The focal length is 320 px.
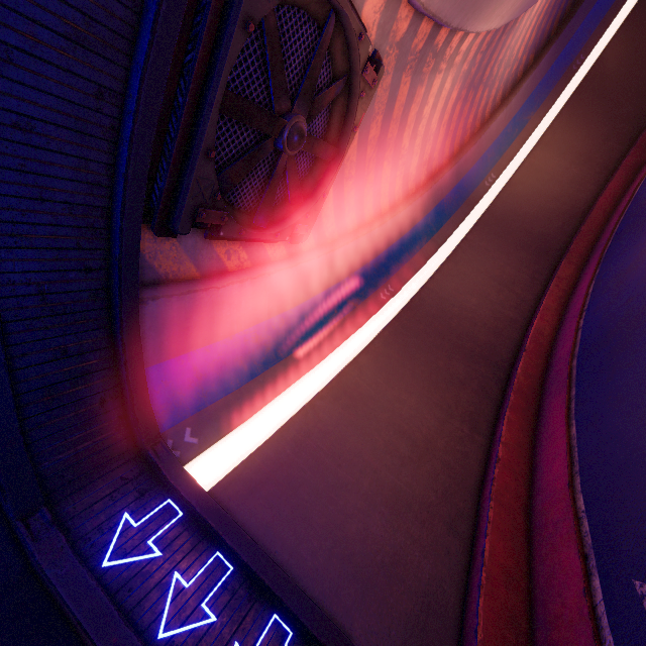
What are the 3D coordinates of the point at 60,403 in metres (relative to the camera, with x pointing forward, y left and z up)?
(5.71, 4.65, -1.42)

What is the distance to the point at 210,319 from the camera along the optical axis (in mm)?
8898

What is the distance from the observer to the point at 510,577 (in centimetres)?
824

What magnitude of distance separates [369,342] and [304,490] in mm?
7906

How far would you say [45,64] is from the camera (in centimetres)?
419

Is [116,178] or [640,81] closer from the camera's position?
[116,178]

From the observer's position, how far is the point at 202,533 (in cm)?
622

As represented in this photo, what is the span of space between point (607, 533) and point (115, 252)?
478 inches

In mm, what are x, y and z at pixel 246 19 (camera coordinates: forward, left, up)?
(5219, 1231, 4901)

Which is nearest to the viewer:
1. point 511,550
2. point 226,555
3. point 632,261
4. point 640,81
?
point 226,555

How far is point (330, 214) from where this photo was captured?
45.1 feet

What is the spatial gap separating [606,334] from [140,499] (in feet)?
56.4

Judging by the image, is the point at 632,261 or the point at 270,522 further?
the point at 632,261

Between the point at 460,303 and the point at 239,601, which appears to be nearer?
the point at 239,601

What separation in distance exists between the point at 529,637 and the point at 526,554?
2065 mm

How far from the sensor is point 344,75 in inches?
333

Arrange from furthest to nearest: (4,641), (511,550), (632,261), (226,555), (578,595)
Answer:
(632,261), (511,550), (578,595), (226,555), (4,641)

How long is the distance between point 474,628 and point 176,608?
6315 mm

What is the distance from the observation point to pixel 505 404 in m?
14.3

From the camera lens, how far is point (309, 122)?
838 cm

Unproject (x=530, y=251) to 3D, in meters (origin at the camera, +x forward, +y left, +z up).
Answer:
(23.33, -14.98, 5.14)

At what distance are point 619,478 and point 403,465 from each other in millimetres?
5458

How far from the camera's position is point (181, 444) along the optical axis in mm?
7605
